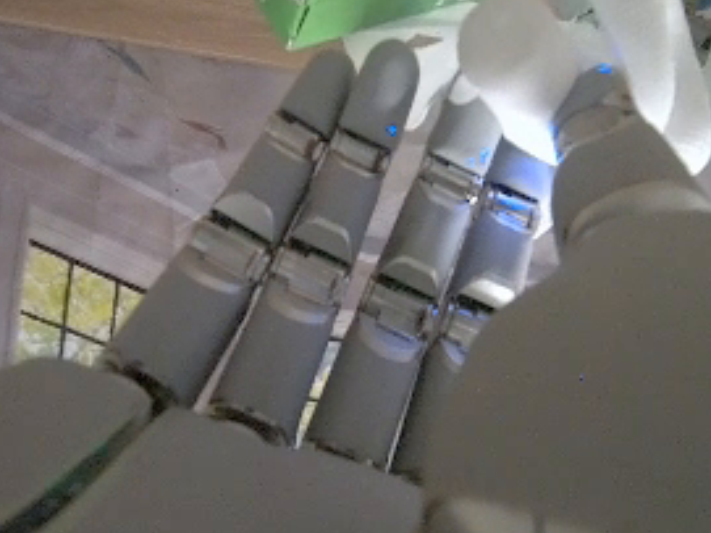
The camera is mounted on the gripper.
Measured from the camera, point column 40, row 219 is 676 mm away.
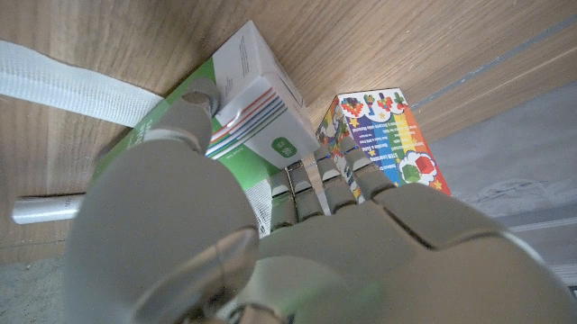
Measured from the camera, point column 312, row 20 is 142 mm away.
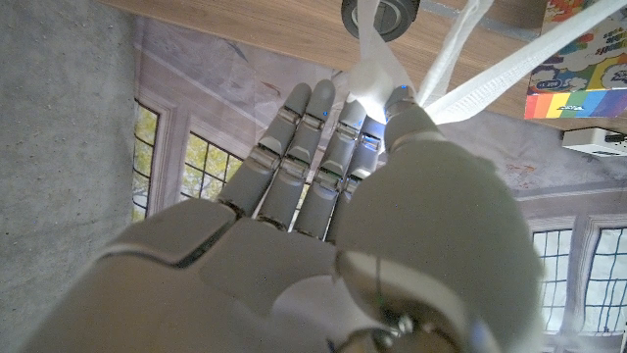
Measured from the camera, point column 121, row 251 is 54 mm away.
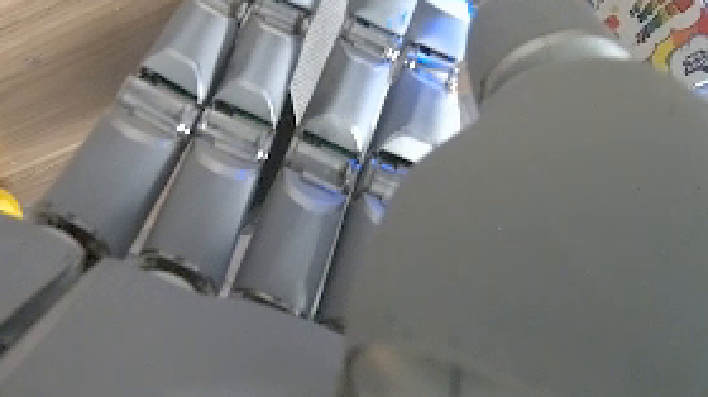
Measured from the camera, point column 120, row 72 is 315 mm away.
